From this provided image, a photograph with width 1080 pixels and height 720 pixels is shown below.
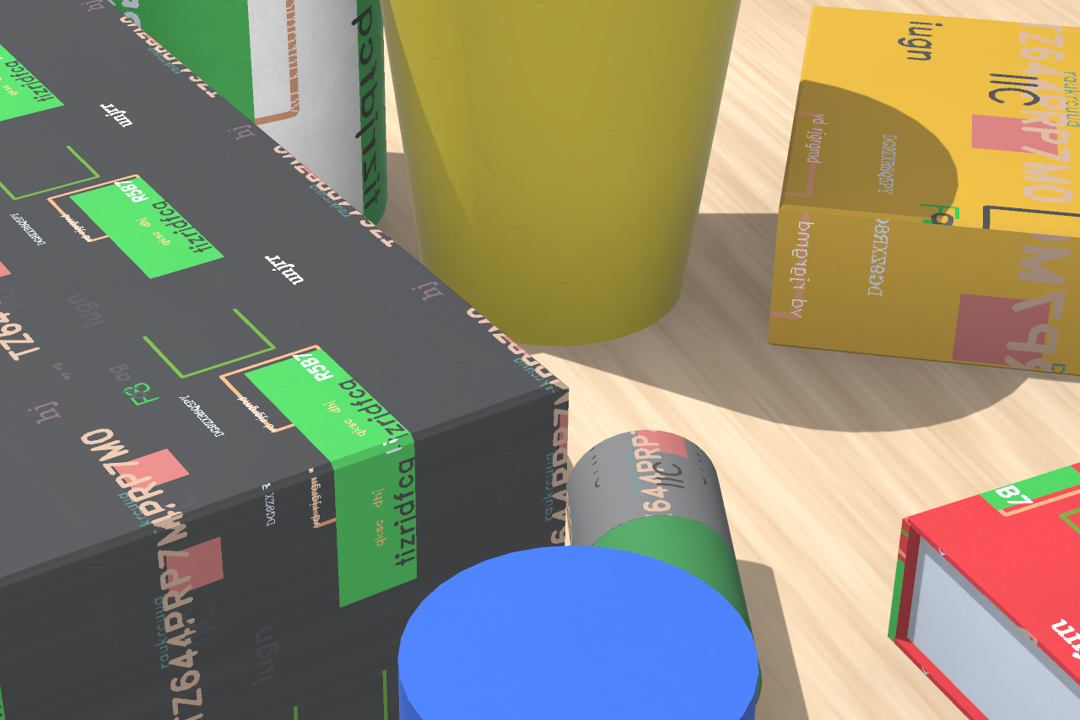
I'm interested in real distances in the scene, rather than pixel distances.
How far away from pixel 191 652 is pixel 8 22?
14.4 centimetres

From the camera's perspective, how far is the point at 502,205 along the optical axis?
0.42 m

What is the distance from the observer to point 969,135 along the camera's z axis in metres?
0.45

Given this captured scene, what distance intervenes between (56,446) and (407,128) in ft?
0.57

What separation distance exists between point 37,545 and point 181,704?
3.1 cm

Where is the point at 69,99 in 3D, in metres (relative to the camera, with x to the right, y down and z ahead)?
(-0.072, -0.040, 0.346)

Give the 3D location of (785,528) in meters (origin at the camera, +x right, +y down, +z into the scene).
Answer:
(0.043, 0.029, 0.392)

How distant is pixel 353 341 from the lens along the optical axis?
28.8 cm

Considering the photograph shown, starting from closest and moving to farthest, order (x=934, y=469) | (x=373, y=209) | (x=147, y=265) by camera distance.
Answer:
(x=147, y=265) → (x=934, y=469) → (x=373, y=209)

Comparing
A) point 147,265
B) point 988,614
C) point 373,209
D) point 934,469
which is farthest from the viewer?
point 373,209

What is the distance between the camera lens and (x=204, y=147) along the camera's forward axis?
0.33 meters

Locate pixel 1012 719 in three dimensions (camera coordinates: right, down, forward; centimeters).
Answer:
(7.2, 5.5, 34.3)

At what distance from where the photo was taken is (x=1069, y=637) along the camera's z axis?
0.33 m

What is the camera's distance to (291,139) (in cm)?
43.6

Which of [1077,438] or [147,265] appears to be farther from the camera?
[1077,438]

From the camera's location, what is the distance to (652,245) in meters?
0.43

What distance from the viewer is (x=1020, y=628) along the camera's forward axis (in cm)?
33.2

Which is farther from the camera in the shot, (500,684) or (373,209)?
(373,209)

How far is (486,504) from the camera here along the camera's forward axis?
28.3cm

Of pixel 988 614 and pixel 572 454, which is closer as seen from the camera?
pixel 988 614

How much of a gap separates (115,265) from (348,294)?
3.3cm

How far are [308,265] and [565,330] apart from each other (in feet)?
0.45

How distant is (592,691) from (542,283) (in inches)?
9.86
